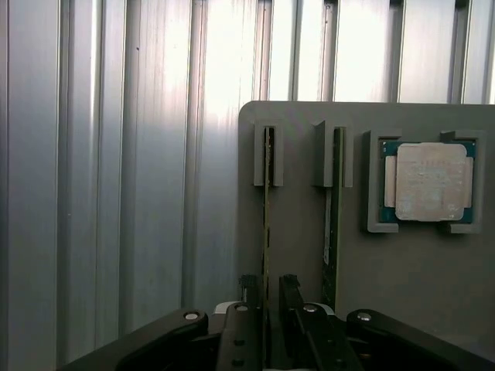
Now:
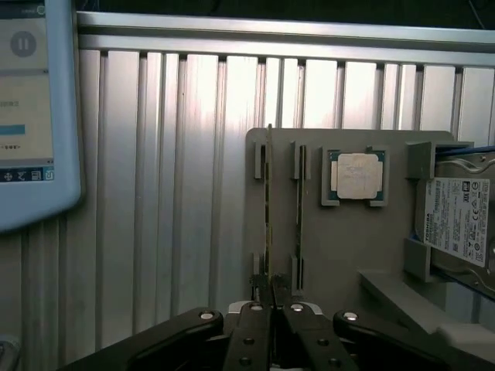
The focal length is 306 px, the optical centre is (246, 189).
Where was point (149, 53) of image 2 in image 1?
out of view
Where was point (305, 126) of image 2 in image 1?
[337, 99]
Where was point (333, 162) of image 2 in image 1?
[389, 158]
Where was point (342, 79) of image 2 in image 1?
[397, 26]
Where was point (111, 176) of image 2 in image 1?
[17, 180]
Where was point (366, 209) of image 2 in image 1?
[442, 236]
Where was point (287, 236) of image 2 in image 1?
[307, 283]
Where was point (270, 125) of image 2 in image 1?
[279, 98]
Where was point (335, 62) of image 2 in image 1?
out of view
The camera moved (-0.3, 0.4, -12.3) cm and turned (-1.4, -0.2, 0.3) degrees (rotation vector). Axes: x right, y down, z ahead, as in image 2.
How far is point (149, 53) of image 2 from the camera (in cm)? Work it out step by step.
Match in image 1: out of view, so can't triangulate
Depth by eye ≈ 30.3 cm
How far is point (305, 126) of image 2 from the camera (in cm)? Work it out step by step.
Match in image 1: (337, 99)
Lens distortion: small
With the camera's turn undone = (337, 99) rotated by (1.4, 0.2, -0.3) degrees = (338, 90)
Shift in y = 90 - 126 = -36 px
Pixels from centre = 90 - 189 = -99 px
Depth = (focal length · move down - pixels from centre · move ahead) / shift = (306 · 0.4 - (-99) · (-12.3)) / (-36) = (122.4 - 1217.7) / (-36) = -1095.3 / (-36) = 30.4 cm
